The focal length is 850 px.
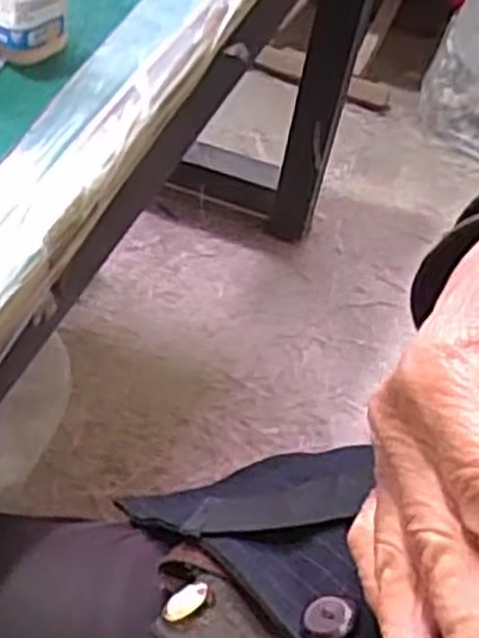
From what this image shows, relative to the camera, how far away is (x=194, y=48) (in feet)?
1.630

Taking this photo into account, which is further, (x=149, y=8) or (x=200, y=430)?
(x=200, y=430)

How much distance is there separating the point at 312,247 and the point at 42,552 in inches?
36.85

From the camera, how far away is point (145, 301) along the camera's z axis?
116.6cm

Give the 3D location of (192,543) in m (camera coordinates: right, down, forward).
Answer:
(-0.021, 0.100, 0.372)

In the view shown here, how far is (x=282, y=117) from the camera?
4.884 feet

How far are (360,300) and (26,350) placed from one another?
2.774 feet

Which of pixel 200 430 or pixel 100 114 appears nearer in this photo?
pixel 100 114

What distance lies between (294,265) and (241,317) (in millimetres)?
144

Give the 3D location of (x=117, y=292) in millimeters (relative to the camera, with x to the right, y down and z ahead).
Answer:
(-169, -36, 1161)

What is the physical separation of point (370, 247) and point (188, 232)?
0.885 feet

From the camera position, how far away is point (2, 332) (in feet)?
1.182

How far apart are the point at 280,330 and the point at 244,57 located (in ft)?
1.981

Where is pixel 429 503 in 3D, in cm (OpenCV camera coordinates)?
(5.1, 5.1, 23.7)

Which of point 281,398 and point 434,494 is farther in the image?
point 281,398

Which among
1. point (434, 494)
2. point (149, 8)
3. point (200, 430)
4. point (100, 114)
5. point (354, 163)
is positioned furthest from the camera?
point (354, 163)

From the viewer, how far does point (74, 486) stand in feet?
3.059

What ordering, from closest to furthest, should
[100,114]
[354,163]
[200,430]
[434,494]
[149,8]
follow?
1. [434,494]
2. [100,114]
3. [149,8]
4. [200,430]
5. [354,163]

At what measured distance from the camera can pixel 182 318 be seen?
115.8 cm

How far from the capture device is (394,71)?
6.230 feet

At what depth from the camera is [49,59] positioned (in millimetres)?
466

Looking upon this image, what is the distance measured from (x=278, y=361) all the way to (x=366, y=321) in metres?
0.146

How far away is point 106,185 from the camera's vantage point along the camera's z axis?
0.414m
